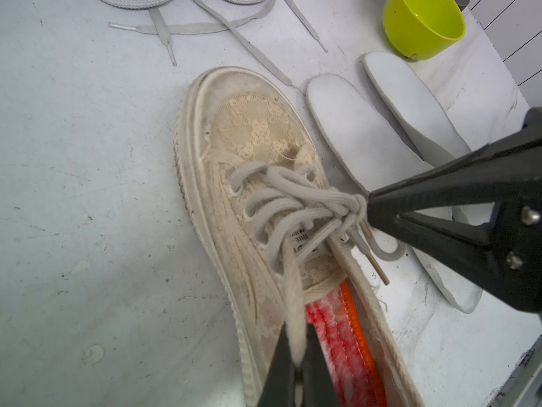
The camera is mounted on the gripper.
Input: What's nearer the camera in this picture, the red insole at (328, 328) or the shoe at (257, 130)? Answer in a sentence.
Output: Between the shoe at (257, 130) and the red insole at (328, 328), the nearer to the camera turns out to be the red insole.
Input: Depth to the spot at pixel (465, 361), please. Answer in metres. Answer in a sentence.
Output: From the lens, the spot at pixel (465, 361) is about 0.192 m away.
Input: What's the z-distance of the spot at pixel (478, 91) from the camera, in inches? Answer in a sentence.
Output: The spot at pixel (478, 91) has a depth from the camera of 13.2 in.
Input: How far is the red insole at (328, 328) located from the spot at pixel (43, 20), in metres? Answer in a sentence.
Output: The distance separating the red insole at (328, 328) and the spot at pixel (43, 20) is roughly 0.269 m.
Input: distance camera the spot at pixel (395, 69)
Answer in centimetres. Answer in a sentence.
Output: Seen from the camera, the spot at pixel (395, 69) lies at a depth of 26.2 cm.
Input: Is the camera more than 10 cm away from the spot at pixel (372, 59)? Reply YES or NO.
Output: YES
